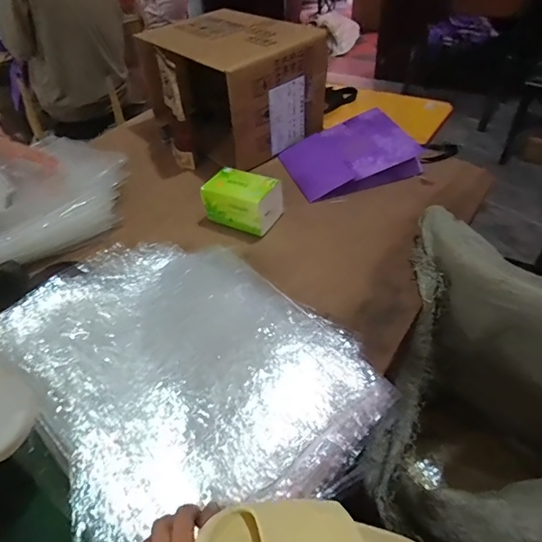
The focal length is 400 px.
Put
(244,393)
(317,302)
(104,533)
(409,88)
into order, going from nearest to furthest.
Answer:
(104,533) → (244,393) → (317,302) → (409,88)

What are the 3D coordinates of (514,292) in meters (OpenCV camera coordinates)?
(0.317, 0.026, 0.542)

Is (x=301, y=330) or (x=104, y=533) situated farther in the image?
(x=301, y=330)

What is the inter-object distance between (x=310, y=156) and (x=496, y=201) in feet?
3.708

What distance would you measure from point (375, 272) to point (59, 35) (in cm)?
142.5

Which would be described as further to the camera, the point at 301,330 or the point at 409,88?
the point at 409,88

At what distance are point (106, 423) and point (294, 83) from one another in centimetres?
71.7

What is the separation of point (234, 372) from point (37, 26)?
1474 mm

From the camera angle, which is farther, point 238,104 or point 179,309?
point 238,104

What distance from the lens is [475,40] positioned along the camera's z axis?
5.835 feet

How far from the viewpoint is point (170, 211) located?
87.4 centimetres

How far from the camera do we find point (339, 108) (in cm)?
115.2

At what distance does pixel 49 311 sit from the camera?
57.7 cm

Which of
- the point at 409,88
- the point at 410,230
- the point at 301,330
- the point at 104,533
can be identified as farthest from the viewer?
the point at 409,88

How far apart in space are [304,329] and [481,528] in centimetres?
29.8

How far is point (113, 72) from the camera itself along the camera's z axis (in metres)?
1.509

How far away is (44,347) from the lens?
523 mm

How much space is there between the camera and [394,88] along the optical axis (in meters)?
2.477

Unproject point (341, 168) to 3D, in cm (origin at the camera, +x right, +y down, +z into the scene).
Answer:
(14.6, -21.5, 83.3)

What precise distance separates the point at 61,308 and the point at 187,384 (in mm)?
222

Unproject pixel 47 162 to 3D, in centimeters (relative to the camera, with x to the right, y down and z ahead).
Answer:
(-49.6, -24.1, 86.1)

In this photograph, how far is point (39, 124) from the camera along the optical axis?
1.579m

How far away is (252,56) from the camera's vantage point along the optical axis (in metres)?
0.754
